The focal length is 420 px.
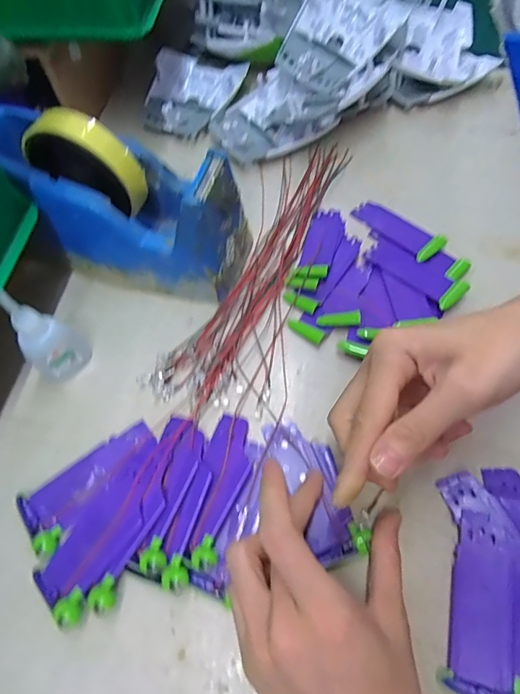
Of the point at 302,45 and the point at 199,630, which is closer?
the point at 199,630

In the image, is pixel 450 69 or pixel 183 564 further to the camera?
pixel 450 69

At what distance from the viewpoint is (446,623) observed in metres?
0.225

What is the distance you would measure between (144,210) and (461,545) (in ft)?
1.073

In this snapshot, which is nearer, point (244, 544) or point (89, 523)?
point (244, 544)

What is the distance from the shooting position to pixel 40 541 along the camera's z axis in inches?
9.65

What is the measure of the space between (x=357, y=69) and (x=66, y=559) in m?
0.447

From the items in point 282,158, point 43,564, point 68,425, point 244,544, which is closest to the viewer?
point 244,544

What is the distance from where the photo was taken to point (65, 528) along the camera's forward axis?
250 millimetres

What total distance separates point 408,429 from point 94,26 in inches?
14.63

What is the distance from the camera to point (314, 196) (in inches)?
14.67

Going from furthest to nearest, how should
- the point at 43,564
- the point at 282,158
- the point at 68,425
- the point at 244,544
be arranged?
1. the point at 282,158
2. the point at 68,425
3. the point at 43,564
4. the point at 244,544

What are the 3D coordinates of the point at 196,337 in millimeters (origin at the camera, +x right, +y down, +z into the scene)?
(-48, -7, 311)

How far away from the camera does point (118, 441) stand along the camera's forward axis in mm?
279

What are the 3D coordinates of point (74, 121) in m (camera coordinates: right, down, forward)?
(-0.116, -0.141, 0.259)

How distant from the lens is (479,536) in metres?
0.236

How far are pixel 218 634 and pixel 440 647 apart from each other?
11.9cm

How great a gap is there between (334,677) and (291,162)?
0.385m

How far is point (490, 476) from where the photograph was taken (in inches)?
10.18

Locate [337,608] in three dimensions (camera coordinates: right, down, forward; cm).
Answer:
(3.4, 11.3, 18.0)

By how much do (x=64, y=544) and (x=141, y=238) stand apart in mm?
202

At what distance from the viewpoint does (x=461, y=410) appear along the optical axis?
0.623 ft

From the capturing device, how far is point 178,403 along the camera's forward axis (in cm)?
29.0
